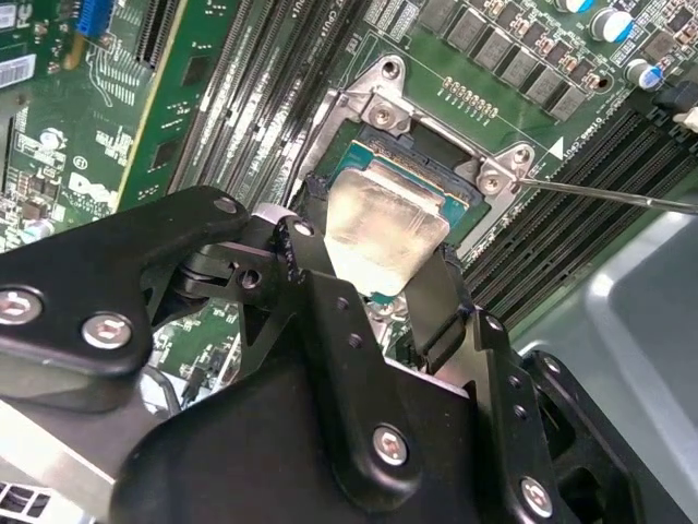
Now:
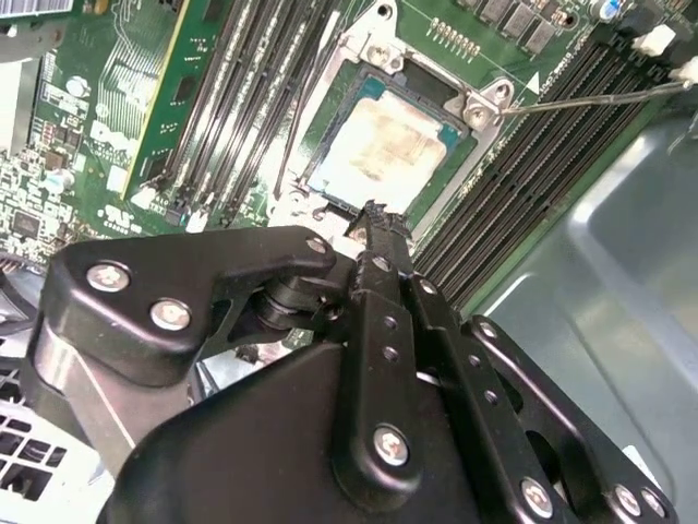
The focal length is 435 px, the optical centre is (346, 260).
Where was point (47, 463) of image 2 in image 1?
[28, 513]
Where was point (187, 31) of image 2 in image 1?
[163, 98]
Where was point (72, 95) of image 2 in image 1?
[47, 147]
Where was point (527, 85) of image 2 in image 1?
[549, 150]
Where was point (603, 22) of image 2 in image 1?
[642, 89]
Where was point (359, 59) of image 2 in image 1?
[360, 119]
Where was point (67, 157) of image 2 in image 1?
[45, 208]
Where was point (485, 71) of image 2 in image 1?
[503, 134]
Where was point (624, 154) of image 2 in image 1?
[655, 224]
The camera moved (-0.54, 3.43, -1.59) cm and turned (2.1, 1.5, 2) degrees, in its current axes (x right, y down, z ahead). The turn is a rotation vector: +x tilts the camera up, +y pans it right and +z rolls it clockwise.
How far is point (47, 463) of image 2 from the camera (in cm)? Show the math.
Same point in image 1: (28, 513)
Lens distortion: small
Without the rotation = (28, 513) rotated by (-2.1, -1.5, -2) degrees = (12, 552)
Disparity in y = 552 - 463 = 89 px
Pixels from centre = 552 - 260 = 292 px
Depth = (focal length * move down - pixels from centre * move ahead) / disparity = (435 * 3.43 - 292 * (-1.59)) / 89 = (1492.05 - (-464.28)) / 89 = 1956.33 / 89 = 22.0 cm
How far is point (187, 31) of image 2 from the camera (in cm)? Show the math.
Same point in image 1: (163, 98)
Lens distortion: small
Without the rotation = (163, 98) rotated by (-2.1, -1.5, -2) degrees = (147, 121)
Disparity in y = 121 - 31 = 90 px
Pixels from centre = 121 - 260 = -139 px
Depth = (focal length * move down - pixels from centre * move ahead) / disparity = (435 * 3.43 - (-139) * (-1.59)) / 90 = (1492.05 - 221.01) / 90 = 1271.04 / 90 = 14.1 cm
